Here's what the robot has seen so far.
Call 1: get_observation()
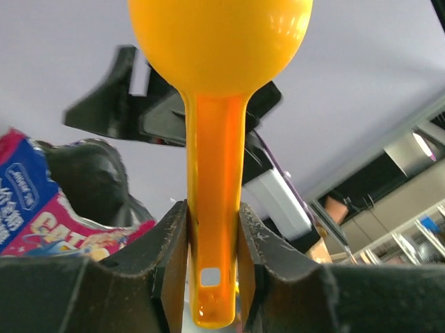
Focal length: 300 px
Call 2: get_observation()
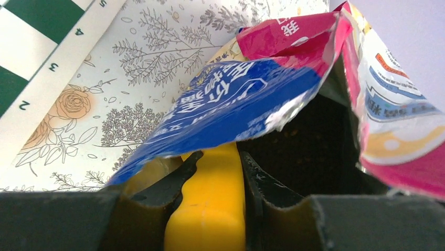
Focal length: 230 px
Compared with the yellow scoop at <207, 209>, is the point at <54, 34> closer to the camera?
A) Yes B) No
B)

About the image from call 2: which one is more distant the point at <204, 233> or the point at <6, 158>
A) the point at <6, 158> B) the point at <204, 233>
A)

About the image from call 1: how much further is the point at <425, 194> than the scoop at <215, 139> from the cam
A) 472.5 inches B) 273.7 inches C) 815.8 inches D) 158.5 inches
D)

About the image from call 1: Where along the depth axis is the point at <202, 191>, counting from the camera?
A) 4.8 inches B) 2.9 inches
A)

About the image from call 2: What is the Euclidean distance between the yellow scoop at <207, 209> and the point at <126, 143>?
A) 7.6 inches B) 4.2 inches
A)

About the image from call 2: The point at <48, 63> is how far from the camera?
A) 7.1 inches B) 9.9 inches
A)

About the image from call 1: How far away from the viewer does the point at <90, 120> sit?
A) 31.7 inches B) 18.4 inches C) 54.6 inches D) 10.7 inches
D)

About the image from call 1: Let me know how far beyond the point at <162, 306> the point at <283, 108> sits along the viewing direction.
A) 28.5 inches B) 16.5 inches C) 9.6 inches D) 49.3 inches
A)

